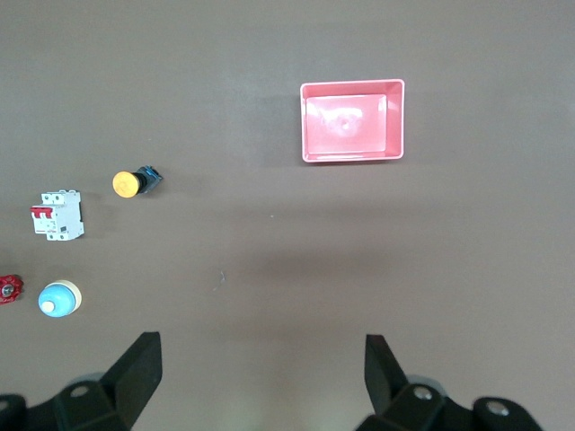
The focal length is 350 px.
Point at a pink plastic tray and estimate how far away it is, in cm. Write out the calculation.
Location: (352, 120)
Endpoints: (302, 123), (403, 119)
Size in pixels = √((403 − 302)² + (123 − 119)²) = 101 px
Actual size ≈ 15.0 cm
Distance = focal length × actual size / size in pixels = 350 × 15.0 / 101 = 52.0 cm
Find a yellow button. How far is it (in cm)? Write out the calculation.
Location: (127, 184)
Endpoints: (112, 184), (139, 184)
Size in pixels = 139 − 112 = 27 px
Actual size ≈ 4.1 cm
Distance = focal length × actual size / size in pixels = 350 × 4.1 / 27 = 53.1 cm
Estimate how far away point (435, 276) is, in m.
0.600
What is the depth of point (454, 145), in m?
0.557
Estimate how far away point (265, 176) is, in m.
0.575
